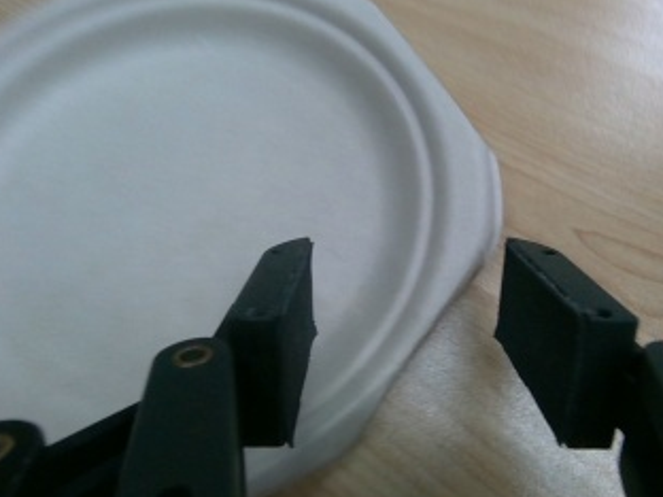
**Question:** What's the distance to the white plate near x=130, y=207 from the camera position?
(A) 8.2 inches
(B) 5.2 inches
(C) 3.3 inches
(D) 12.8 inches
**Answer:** (B)

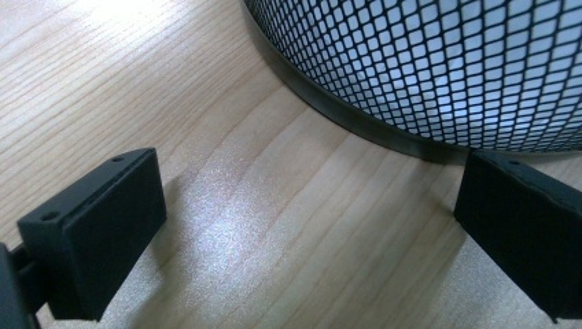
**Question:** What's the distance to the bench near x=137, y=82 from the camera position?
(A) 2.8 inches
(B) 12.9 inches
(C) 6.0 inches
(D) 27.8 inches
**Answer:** (C)

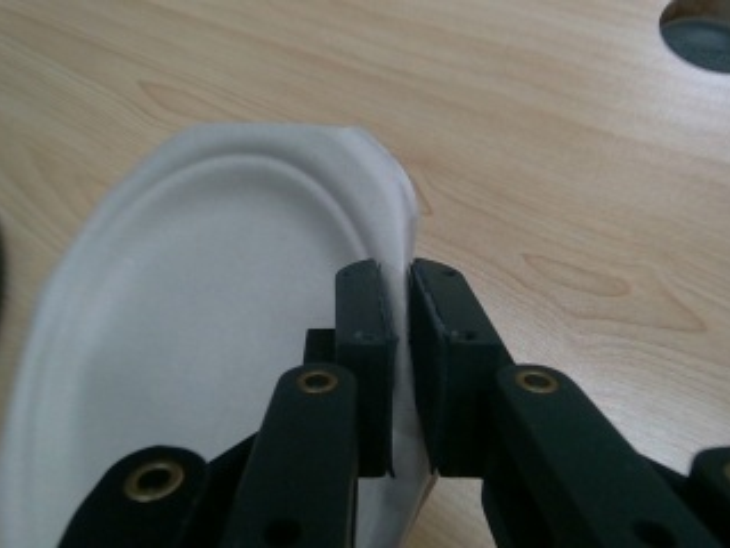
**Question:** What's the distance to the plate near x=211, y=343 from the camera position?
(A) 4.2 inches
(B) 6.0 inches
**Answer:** (B)

